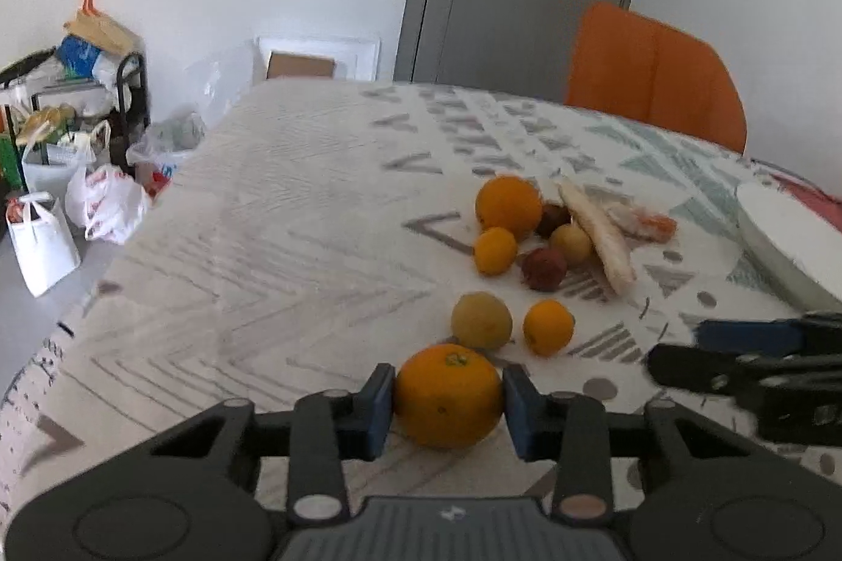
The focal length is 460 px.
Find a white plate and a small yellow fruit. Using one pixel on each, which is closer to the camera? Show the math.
White plate: at (809, 257), depth ≈ 36.3 cm
Small yellow fruit: at (481, 318), depth ≈ 19.8 cm
Compare the depths: 19.8 < 36.3
Answer: small yellow fruit
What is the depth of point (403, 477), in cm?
14.7
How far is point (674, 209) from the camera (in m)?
0.37
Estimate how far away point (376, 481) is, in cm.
14.3
